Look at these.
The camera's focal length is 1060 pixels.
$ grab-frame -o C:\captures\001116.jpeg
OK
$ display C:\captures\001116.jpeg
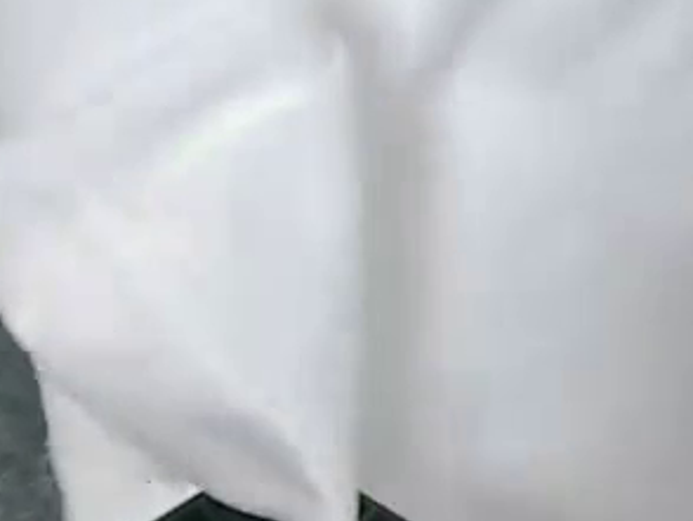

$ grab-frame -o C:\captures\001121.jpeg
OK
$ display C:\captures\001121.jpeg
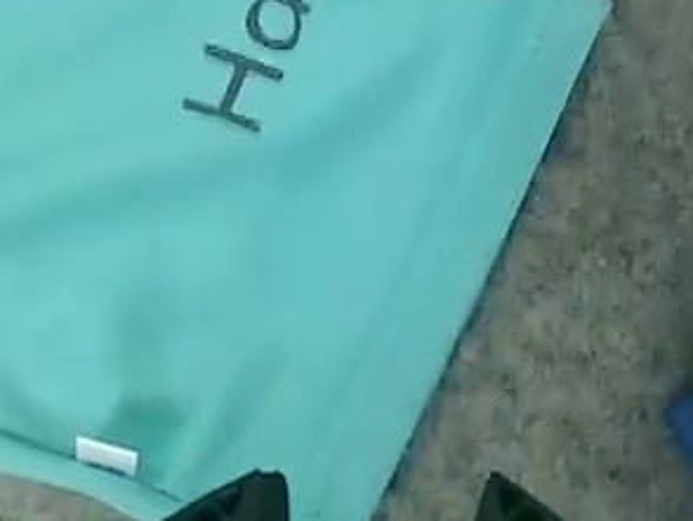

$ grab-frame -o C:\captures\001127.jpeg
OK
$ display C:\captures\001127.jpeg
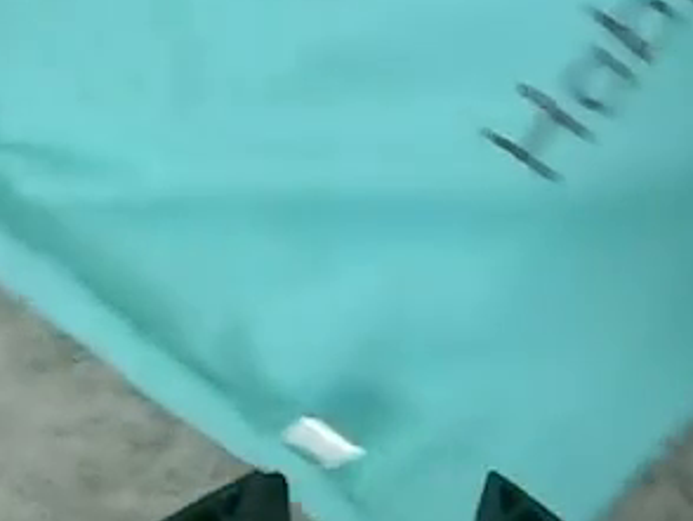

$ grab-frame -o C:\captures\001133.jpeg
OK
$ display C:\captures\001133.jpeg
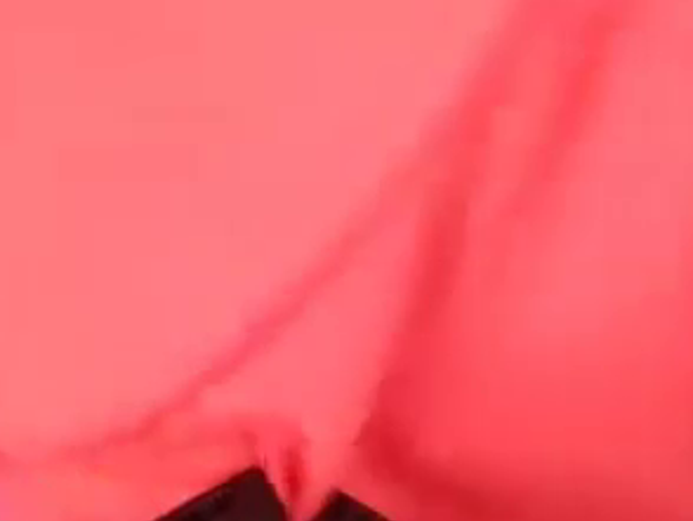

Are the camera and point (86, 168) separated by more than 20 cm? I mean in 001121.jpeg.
Yes
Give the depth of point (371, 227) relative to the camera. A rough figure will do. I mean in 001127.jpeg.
~24 cm
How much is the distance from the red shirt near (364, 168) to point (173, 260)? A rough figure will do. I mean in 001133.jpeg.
~3 cm
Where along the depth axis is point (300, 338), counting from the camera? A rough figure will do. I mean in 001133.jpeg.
~14 cm
